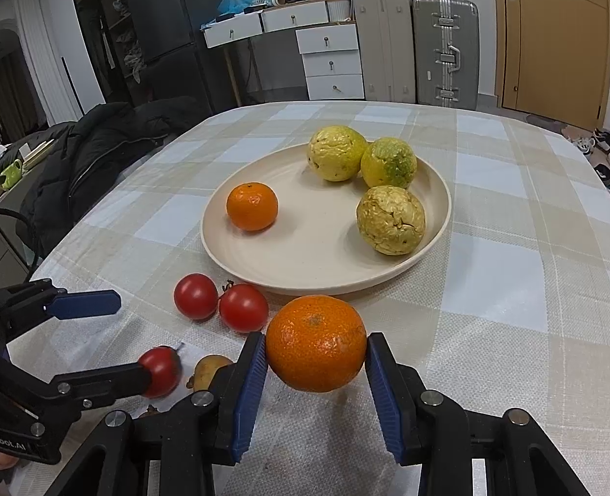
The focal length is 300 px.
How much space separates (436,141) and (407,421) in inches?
13.65

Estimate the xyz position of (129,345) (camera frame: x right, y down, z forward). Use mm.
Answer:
(-129, 69, 184)

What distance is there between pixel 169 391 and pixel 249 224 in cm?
13.7

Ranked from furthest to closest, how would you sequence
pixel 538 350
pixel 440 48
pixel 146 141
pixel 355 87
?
pixel 355 87
pixel 440 48
pixel 146 141
pixel 538 350

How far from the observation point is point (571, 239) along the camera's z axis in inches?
7.16

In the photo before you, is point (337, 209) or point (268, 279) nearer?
point (268, 279)

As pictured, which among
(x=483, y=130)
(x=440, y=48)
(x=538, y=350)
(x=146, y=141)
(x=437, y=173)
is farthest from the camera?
(x=440, y=48)

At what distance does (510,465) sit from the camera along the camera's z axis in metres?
0.041

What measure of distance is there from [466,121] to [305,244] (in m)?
0.336

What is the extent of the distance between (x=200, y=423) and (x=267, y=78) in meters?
2.574

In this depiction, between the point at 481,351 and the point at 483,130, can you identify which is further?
the point at 483,130

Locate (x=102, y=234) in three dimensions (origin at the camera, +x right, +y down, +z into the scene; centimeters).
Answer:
(-25.3, -2.1, 31.2)

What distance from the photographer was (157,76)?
193.6 centimetres

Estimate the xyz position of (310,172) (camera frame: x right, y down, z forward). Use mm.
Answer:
(5, -77, 301)

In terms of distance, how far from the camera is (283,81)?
2143mm

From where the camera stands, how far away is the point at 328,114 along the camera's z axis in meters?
0.441

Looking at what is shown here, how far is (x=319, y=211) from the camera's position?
25.1 centimetres

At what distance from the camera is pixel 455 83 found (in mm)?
1303

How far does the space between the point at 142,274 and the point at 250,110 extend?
0.429 metres

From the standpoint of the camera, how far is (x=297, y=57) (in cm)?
195.3

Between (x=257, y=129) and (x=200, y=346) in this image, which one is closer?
(x=200, y=346)

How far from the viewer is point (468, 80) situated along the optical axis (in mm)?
1260

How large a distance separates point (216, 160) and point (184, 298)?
0.258m
